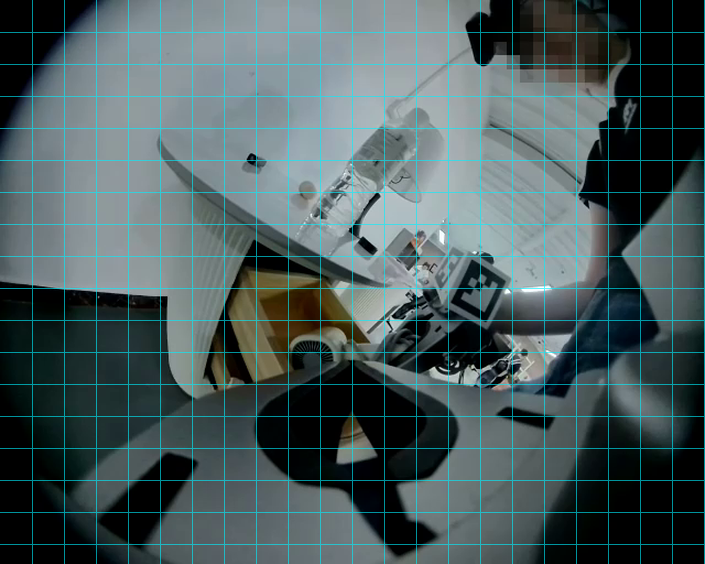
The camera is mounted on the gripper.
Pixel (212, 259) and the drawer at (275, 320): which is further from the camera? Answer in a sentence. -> Between pixel (212, 259) and the drawer at (275, 320), the one lying at greater depth is the drawer at (275, 320).
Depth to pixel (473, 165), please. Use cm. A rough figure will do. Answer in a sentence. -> Judging by eye, pixel (473, 165) is 156 cm from the camera.
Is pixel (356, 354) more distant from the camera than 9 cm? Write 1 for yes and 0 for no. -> 1
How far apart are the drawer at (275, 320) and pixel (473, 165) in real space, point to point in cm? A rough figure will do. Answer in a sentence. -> The actual distance between the drawer at (275, 320) and pixel (473, 165) is close to 262 cm.
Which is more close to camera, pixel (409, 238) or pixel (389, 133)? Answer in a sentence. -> Between pixel (409, 238) and pixel (389, 133), the one that comes first in depth is pixel (389, 133).
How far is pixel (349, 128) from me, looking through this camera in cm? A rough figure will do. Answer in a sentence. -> Seen from the camera, pixel (349, 128) lies at a depth of 56 cm.
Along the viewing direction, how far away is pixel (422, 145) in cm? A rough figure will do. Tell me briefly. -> The camera sees pixel (422, 145) at a depth of 33 cm.
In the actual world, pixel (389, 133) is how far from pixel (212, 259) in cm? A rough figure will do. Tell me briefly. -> Pixel (389, 133) and pixel (212, 259) are 30 cm apart.
